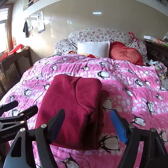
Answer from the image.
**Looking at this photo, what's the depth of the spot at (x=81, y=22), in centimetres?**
105.7 cm

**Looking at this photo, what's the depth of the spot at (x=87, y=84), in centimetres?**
25.0 cm

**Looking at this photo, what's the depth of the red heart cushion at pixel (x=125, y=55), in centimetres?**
75.8 cm

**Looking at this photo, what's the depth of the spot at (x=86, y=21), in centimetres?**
104.0 cm

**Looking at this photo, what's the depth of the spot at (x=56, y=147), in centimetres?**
14.7 cm

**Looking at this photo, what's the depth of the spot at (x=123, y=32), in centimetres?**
82.3 cm

